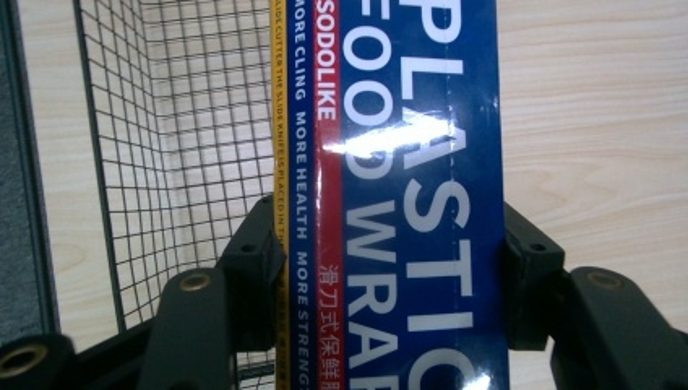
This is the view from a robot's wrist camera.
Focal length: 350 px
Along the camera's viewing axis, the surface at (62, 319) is 24.3 cm out.
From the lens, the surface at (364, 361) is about 6.5 cm away.
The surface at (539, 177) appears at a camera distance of 26.3 cm.
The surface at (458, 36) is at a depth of 6.9 cm.
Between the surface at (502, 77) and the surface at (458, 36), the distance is 22.1 cm.
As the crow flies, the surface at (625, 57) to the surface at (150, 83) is 35.3 cm.
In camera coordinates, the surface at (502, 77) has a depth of 26.0 cm.
